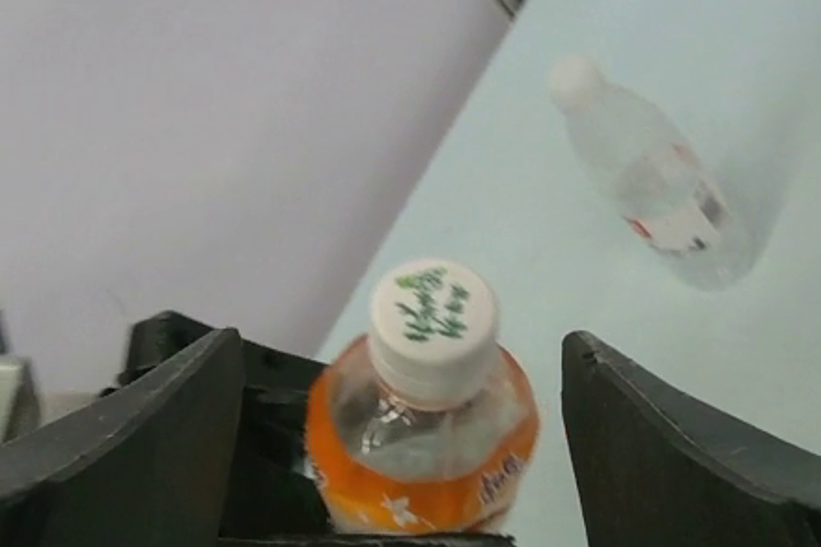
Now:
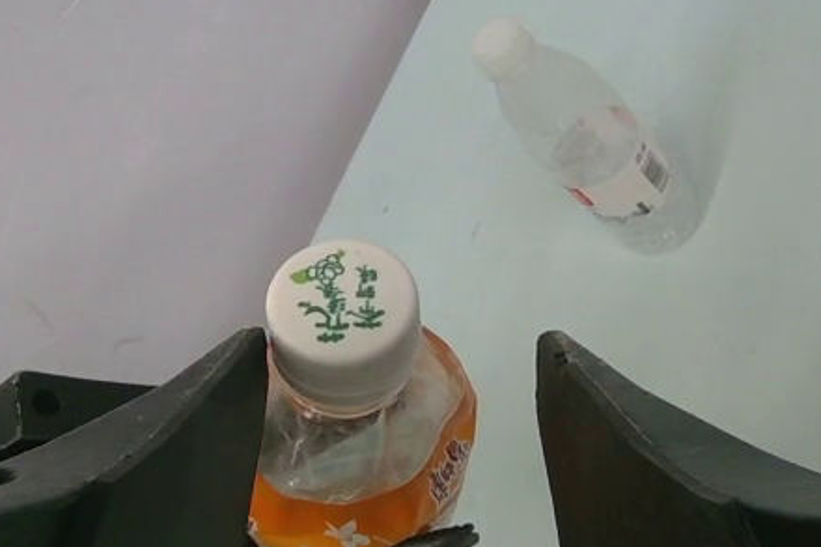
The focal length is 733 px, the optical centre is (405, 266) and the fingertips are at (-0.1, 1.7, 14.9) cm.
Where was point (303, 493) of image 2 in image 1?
[369, 463]
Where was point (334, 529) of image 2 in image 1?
[389, 501]
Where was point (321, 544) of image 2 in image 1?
[376, 512]
